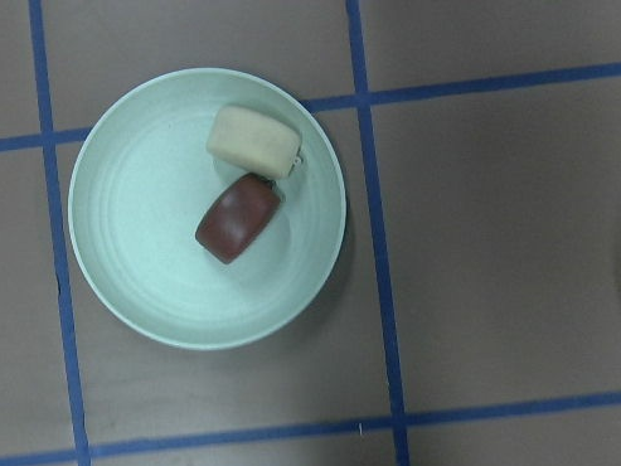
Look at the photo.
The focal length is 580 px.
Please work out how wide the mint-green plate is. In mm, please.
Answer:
Approx. 202 mm.
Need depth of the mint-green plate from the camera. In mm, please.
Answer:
Approx. 442 mm.
